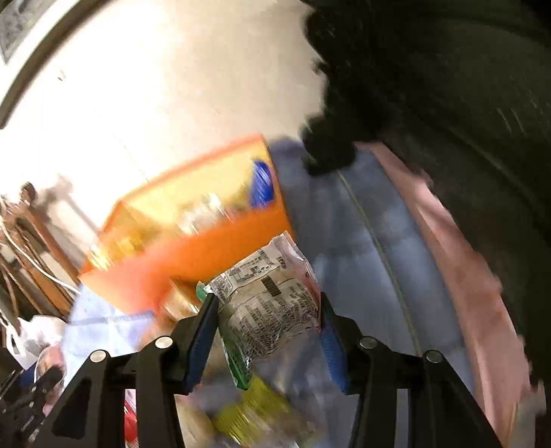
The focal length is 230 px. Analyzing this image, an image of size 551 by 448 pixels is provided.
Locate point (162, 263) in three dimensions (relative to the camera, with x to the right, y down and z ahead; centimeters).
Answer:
(-12.8, 4.3, 24.1)

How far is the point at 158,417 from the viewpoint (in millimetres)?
38

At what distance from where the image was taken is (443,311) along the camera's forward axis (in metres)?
0.198

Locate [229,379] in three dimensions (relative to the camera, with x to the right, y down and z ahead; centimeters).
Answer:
(-5.2, 17.7, 22.1)

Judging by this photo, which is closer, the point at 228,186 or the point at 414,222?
the point at 414,222

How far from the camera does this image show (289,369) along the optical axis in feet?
0.705

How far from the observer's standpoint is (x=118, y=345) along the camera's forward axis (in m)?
0.291

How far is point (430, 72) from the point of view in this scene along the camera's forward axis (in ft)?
0.715

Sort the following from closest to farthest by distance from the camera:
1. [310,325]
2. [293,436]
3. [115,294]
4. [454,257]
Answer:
1. [310,325]
2. [293,436]
3. [454,257]
4. [115,294]

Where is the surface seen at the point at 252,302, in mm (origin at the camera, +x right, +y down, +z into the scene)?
(-11, 38, 111)

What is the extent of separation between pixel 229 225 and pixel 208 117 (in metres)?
0.298

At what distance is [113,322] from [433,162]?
1.923 ft

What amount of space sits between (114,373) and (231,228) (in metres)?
0.171

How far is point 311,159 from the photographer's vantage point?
41.8 centimetres

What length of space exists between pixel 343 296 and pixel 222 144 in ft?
1.212

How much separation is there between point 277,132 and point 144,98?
11.06 inches

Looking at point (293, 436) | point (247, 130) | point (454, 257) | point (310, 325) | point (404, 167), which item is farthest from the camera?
point (247, 130)

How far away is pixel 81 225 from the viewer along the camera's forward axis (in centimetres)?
54.9

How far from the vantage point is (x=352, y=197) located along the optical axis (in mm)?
366

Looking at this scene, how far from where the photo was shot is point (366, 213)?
1.095 feet

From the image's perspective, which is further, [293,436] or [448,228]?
[448,228]

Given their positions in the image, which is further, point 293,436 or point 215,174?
point 215,174

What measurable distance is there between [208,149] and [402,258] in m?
0.409
